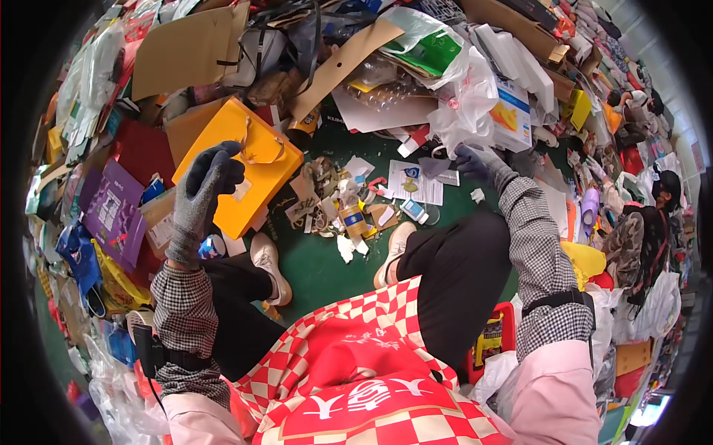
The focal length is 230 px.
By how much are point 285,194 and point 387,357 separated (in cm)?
62.1

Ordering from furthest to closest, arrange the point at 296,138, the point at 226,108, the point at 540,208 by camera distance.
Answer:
1. the point at 296,138
2. the point at 226,108
3. the point at 540,208

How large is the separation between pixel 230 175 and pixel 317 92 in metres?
0.581

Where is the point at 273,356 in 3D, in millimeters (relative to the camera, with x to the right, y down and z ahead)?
(-162, 221, 311)

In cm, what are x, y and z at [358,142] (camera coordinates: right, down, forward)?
(-4.4, -31.0, 81.7)

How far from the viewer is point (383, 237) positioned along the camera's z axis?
30.41 inches

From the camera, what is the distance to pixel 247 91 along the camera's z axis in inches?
25.81

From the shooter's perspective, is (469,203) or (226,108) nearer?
(226,108)

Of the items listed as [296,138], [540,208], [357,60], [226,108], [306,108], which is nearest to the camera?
[540,208]

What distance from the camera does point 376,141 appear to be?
83.2 centimetres

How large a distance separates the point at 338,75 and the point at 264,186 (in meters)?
0.435

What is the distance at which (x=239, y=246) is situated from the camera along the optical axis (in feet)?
2.300

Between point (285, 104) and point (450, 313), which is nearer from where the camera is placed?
point (450, 313)

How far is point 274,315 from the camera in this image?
664mm

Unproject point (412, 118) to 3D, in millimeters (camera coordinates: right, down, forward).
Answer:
(148, -377, 731)

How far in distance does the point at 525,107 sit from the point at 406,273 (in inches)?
35.08

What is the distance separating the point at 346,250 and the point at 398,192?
27.3cm

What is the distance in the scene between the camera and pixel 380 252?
29.89 inches

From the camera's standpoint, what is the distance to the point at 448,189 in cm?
82.8

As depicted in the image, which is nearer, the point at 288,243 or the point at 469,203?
the point at 288,243

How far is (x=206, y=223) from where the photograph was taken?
212 mm

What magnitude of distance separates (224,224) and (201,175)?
0.470 m

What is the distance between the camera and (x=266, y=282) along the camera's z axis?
558 millimetres
